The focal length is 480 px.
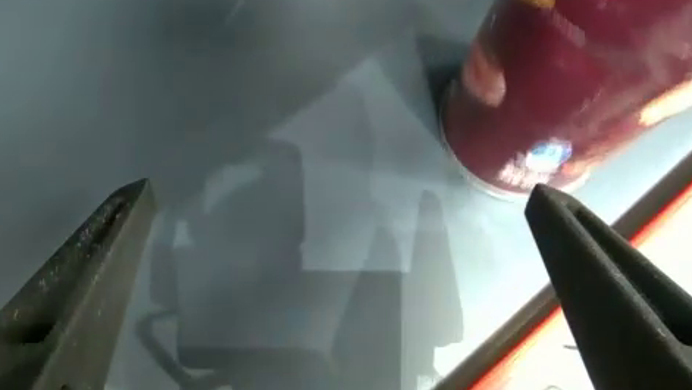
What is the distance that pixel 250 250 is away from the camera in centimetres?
18.6

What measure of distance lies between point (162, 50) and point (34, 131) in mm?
66

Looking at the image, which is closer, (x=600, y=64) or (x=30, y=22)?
(x=600, y=64)

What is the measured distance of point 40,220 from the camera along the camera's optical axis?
18.5cm

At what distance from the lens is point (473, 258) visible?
0.192 meters

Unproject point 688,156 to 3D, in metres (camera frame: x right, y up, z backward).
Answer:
(0.141, 0.015, -0.211)

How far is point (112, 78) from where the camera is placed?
8.08 inches

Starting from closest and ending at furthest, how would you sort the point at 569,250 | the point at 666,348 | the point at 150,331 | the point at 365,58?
the point at 666,348, the point at 569,250, the point at 150,331, the point at 365,58

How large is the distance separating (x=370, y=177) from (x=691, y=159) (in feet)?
0.437

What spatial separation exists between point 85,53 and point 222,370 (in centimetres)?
15.2

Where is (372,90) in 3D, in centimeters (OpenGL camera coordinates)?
(1.1, 4.5, -21.1)

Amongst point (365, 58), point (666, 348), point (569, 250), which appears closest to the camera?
point (666, 348)

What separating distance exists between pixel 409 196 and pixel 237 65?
0.094 m

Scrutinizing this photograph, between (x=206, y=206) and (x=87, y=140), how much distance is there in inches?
2.40

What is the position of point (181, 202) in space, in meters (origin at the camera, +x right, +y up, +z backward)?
(-0.068, -0.003, -0.191)

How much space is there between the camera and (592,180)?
8.10 inches

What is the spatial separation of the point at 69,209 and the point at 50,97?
0.175 ft

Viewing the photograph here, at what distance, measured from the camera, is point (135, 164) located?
19.4 cm

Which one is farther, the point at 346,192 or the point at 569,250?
the point at 346,192

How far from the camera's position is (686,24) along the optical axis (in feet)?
0.348

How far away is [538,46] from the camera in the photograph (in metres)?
0.132

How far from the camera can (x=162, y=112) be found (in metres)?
0.202

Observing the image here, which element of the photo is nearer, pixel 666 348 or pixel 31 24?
pixel 666 348
